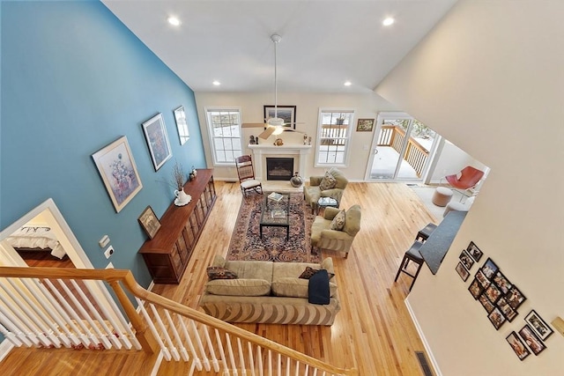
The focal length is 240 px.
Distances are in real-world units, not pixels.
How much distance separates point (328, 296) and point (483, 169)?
605cm

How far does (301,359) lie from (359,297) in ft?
8.33

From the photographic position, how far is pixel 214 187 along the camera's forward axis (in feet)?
23.5

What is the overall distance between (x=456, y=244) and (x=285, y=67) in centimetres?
417

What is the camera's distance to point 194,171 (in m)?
5.93

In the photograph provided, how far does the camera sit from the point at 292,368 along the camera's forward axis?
3006mm

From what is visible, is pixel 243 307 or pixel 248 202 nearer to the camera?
pixel 243 307

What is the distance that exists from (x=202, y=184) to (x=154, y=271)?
2.23 meters

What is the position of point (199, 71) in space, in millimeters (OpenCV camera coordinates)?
(-1759, -2483, 5047)

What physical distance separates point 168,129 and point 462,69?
5.05 meters

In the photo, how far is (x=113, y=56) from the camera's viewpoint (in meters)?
3.38

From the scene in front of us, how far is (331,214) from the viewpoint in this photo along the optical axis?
5.13m

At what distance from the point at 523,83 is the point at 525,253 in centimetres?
146

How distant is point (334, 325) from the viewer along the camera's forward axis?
12.0ft

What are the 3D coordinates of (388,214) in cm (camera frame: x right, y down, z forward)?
(275, 68, 612)

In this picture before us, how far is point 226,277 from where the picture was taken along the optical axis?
3.39m

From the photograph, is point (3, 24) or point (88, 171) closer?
point (3, 24)

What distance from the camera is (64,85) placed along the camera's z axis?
265cm

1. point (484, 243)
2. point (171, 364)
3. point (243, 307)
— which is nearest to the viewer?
point (171, 364)

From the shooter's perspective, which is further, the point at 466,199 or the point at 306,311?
the point at 466,199

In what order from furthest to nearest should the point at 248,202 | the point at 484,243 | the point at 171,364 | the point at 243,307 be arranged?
1. the point at 248,202
2. the point at 243,307
3. the point at 484,243
4. the point at 171,364

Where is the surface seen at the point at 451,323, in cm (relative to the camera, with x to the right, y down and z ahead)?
(208, 167, 290)

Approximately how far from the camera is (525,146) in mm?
2000
